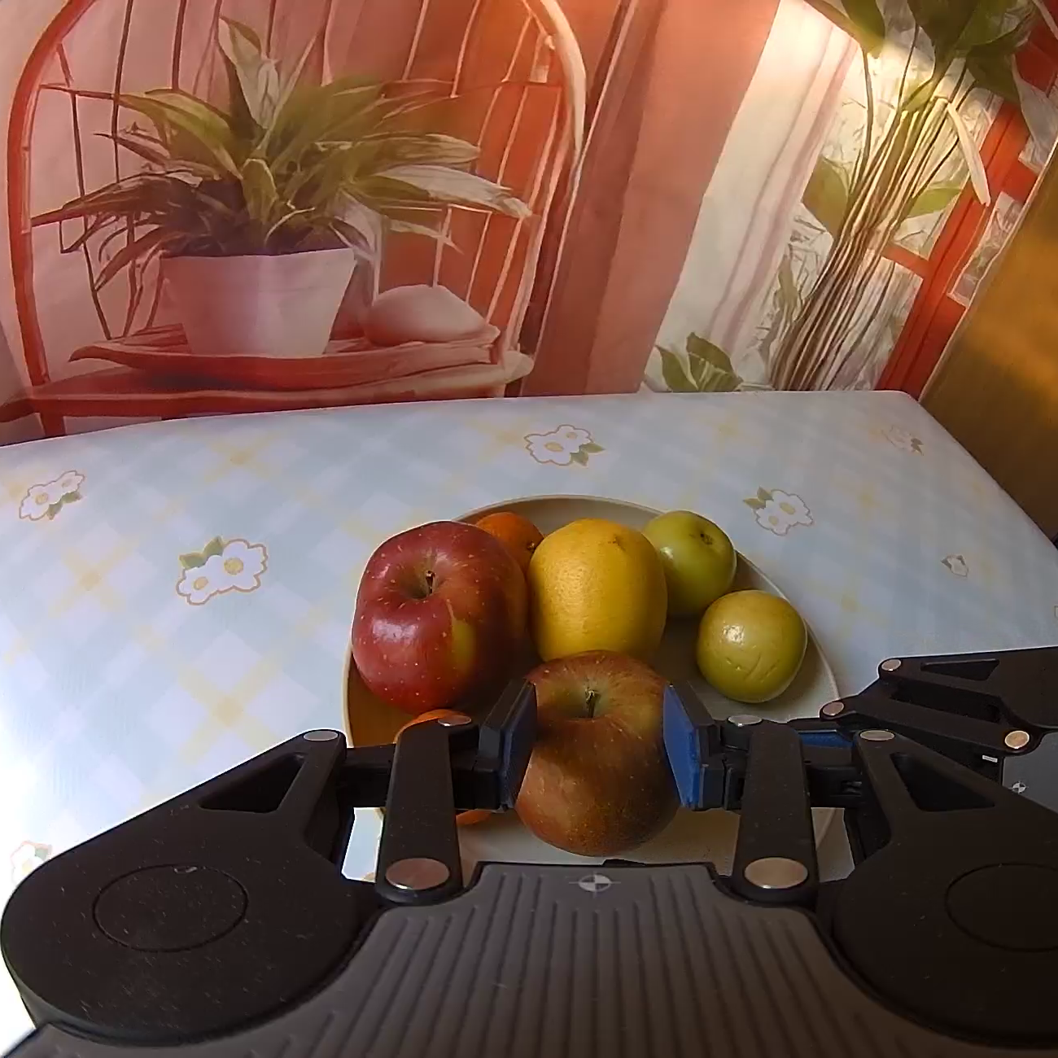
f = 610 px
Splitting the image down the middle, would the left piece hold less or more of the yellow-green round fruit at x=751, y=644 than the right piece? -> less
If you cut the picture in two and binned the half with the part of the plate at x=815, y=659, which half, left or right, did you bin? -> right
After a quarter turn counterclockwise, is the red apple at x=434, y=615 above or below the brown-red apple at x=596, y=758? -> below
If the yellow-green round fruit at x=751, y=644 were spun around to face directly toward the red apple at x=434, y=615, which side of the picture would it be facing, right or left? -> left
